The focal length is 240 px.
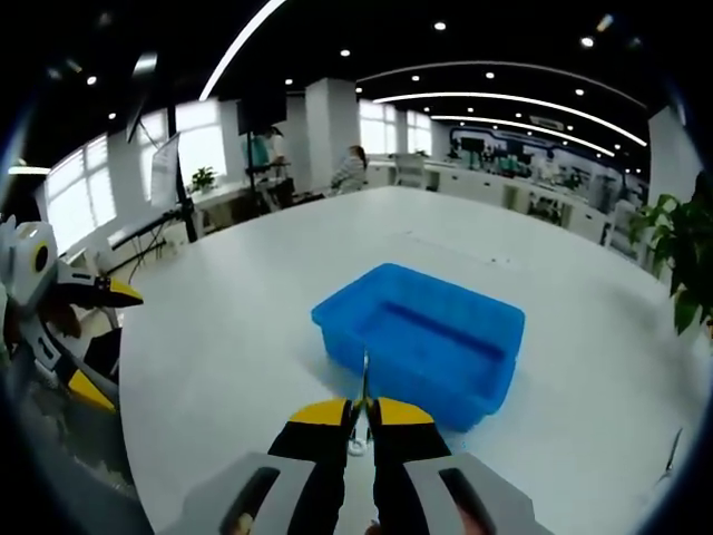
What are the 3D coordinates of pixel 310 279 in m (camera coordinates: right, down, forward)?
(-0.074, -0.011, 0.352)

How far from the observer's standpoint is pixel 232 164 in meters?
3.485

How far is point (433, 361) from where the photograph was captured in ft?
0.690

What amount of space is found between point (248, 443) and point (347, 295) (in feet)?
0.535

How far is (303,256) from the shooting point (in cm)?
42.2

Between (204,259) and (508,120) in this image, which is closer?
(204,259)

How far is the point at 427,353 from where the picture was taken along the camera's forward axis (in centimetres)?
21.9

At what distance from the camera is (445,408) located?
14.4 cm

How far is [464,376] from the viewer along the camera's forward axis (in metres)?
0.192

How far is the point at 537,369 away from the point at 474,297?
0.359 ft

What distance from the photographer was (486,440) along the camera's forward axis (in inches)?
5.32

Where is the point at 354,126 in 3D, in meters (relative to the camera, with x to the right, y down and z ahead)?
(-0.077, -2.989, 3.675)

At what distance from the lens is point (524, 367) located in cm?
18.9

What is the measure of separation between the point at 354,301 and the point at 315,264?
0.173m

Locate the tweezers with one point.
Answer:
(364, 377)

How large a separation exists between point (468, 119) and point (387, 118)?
6.870 feet

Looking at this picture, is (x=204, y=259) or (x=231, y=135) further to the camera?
(x=231, y=135)

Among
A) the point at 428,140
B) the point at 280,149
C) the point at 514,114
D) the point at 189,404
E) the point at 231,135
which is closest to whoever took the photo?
the point at 189,404
